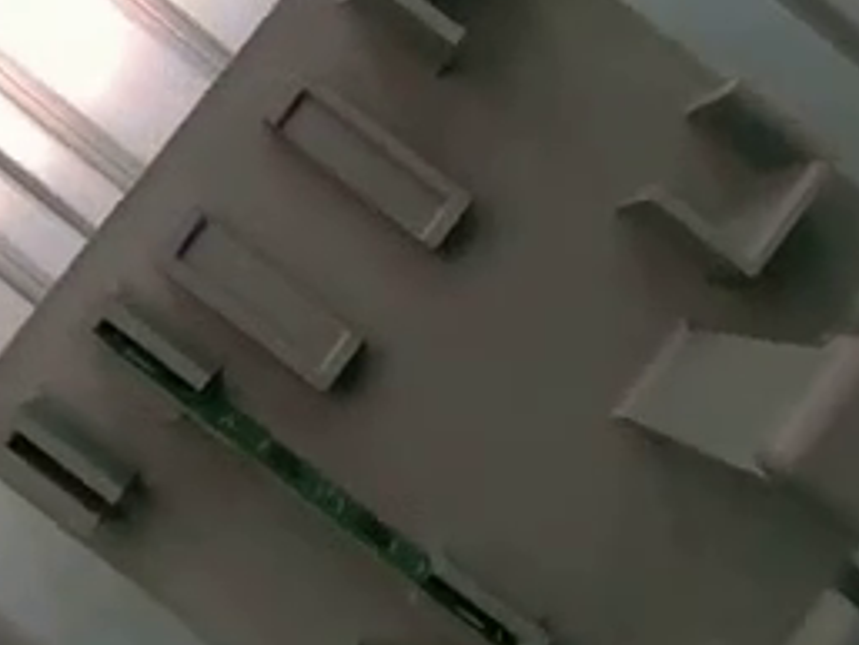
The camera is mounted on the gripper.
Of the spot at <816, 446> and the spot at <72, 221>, the spot at <816, 446> is higher.
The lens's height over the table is 36.8 cm.
